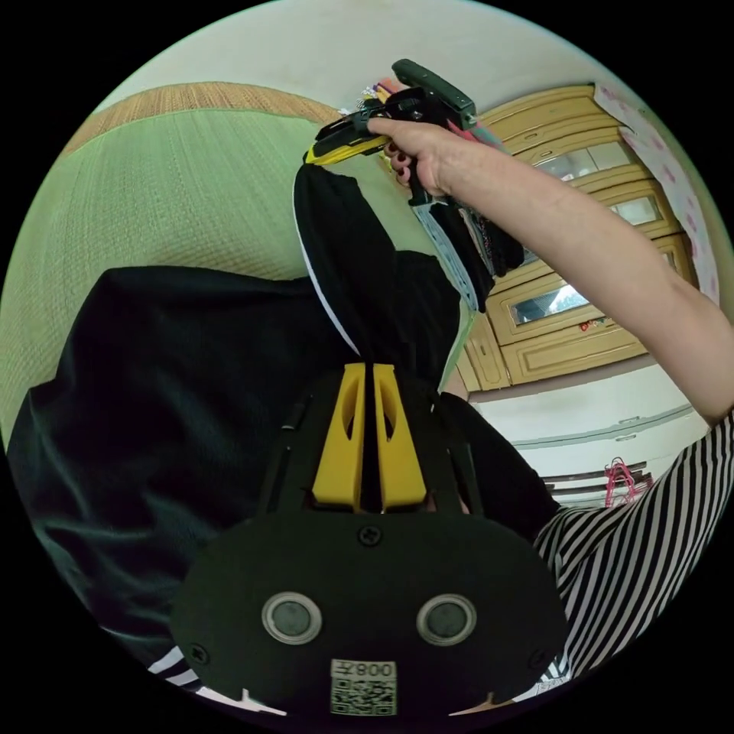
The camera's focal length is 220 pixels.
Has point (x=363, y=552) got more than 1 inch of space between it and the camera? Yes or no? Yes.
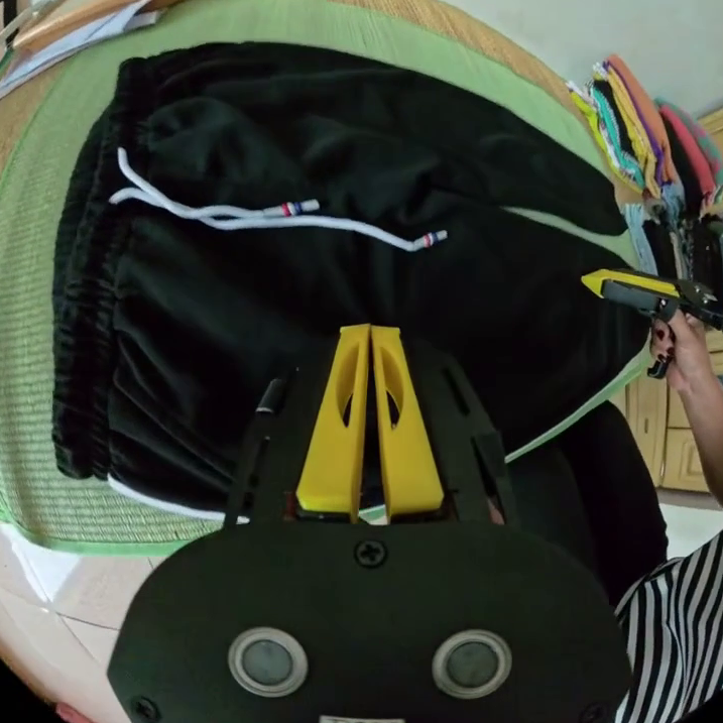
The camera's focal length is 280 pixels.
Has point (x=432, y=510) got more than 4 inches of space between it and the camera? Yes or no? No.
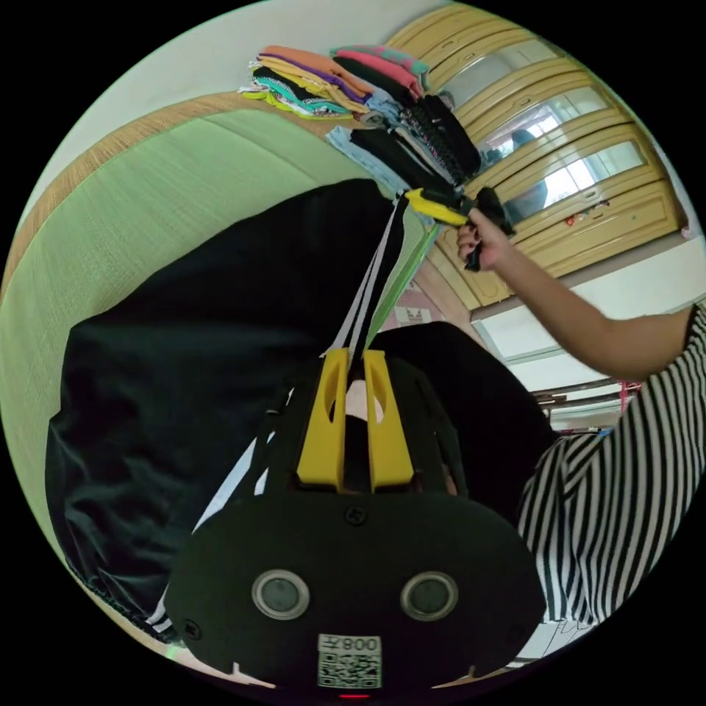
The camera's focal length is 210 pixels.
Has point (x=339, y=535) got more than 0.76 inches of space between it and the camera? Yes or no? Yes.
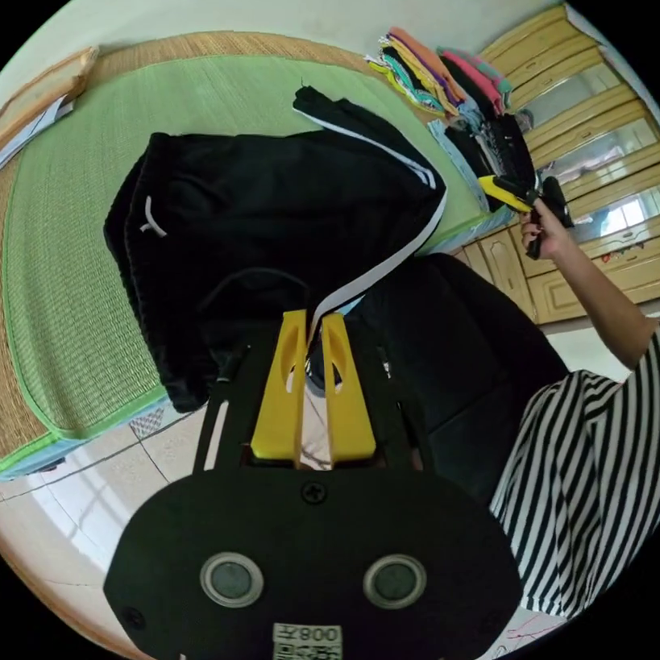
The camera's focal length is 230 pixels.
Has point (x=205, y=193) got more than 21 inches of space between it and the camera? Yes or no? No.
